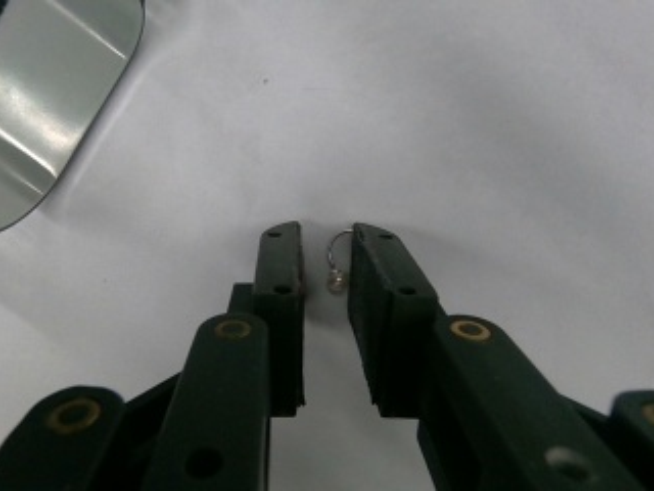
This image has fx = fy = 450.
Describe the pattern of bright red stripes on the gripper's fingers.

The gripper's fingers have no red stripes; they are plain black or very dark.

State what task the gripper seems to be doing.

It seems to be picking up or placing a small hooked item that looks like an earring.

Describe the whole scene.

A dark two-fingered gripper reaches in from the bottom over a plain, pale surface. A small hooked piece with a bead-like end lies between its fingertips. Part of a shiny metal object with a rounded corner shows at the top left.

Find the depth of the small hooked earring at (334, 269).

Approximately 10.9cm.

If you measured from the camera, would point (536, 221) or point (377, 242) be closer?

Point (377, 242).

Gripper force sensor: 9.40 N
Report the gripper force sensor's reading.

9.40 N

